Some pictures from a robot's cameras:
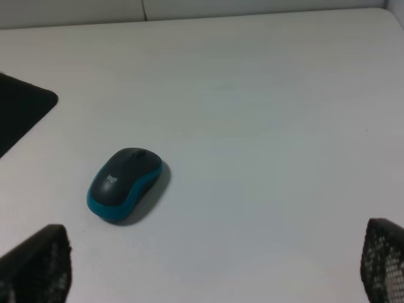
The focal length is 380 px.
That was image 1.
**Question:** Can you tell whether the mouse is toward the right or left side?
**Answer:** left

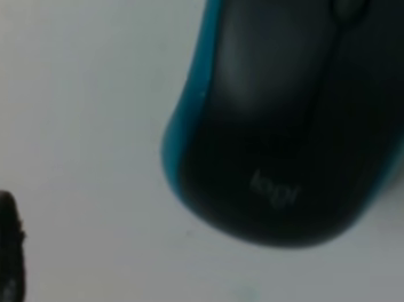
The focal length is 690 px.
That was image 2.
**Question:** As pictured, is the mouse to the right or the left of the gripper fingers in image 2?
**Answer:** right

